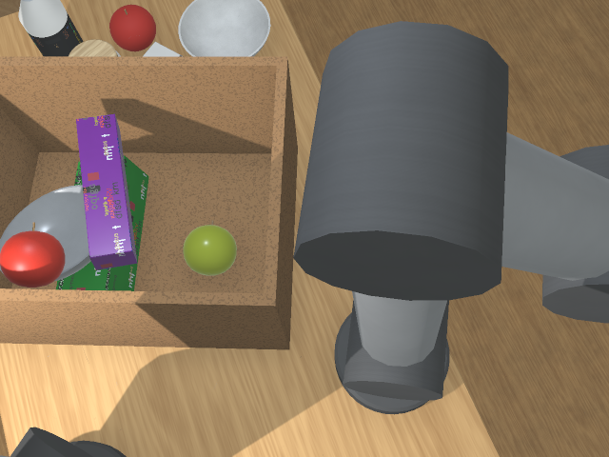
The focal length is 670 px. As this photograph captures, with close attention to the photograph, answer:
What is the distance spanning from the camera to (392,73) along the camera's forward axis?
337 millimetres

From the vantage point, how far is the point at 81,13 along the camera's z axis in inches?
43.13

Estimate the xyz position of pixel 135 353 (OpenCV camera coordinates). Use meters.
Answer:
(-0.224, 0.166, 0.881)

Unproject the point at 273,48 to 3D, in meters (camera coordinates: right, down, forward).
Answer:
(-0.049, -0.285, 1.053)

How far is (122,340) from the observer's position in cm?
85.0

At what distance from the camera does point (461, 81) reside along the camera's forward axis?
1.108ft

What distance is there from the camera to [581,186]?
0.440 m

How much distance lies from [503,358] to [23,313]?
138.0 centimetres

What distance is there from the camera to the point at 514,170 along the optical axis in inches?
14.80

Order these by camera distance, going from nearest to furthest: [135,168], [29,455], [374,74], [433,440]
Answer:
[374,74]
[29,455]
[433,440]
[135,168]

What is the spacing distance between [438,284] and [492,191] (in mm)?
63

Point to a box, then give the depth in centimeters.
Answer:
[106, 192], 77.4 centimeters

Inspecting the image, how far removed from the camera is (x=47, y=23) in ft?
3.074

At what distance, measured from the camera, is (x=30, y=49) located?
1.073 meters

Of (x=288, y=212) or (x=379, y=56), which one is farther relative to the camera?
(x=288, y=212)

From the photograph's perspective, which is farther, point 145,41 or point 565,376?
point 565,376

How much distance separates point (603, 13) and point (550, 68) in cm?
28.8

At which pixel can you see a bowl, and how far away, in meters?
(224, 28), 1.067 meters

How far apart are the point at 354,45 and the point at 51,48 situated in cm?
75.5
